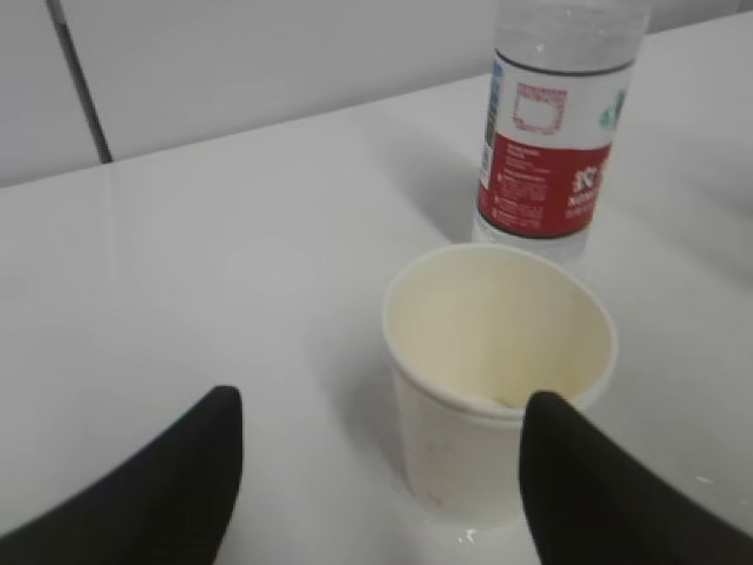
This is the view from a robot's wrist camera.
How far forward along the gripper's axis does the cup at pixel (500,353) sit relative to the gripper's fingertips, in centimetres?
The cup at pixel (500,353): 10.0 cm.
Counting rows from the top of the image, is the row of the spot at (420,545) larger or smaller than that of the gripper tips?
The row number is larger for the spot at (420,545).
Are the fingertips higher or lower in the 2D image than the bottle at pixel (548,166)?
The fingertips are lower in the 2D image.
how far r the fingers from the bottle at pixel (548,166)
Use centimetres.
I estimate 18.5 cm.
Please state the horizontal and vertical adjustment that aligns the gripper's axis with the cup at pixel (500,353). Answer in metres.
Shift 0.046 m to the right and 0.043 m down.
